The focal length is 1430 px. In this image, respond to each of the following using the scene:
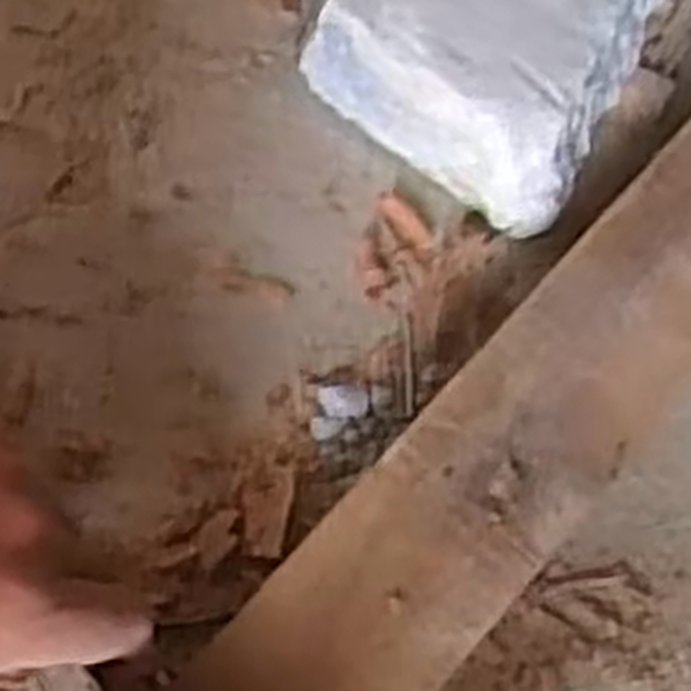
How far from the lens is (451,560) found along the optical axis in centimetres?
45.1

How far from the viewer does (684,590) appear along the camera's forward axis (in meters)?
0.49

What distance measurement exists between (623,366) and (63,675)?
0.21m

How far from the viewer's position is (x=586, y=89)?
511mm

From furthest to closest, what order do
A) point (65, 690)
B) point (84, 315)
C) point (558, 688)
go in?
point (84, 315) → point (558, 688) → point (65, 690)

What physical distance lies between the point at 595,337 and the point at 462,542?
0.280 ft

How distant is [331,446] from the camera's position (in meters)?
0.50

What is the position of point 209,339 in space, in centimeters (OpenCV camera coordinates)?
(-5.0, -0.2, 52.2)

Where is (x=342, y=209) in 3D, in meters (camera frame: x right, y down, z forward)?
(-0.001, -0.052, 0.544)

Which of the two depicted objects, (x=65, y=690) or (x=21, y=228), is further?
(x=21, y=228)

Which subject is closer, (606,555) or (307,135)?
(606,555)

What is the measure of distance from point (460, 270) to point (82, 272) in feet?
0.47

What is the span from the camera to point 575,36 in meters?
0.50

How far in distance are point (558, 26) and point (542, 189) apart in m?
0.06

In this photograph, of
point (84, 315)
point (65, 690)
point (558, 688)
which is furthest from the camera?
point (84, 315)

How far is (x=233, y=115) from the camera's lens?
561 mm

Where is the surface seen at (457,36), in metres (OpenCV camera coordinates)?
(0.040, -0.110, 0.507)

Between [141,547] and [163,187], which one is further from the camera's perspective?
[163,187]

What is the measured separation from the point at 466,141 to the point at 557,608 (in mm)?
165

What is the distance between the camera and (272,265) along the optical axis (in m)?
0.53

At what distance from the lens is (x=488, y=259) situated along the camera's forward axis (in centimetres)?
53.6

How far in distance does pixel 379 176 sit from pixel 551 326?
0.10 m

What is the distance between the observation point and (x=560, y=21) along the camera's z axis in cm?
50.6
